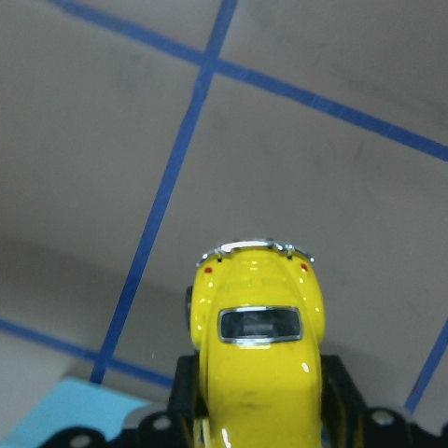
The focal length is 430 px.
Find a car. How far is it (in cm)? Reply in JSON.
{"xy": [255, 301], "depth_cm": 13.7}
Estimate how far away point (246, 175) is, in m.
0.31
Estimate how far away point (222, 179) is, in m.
0.31
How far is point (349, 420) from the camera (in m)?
0.12
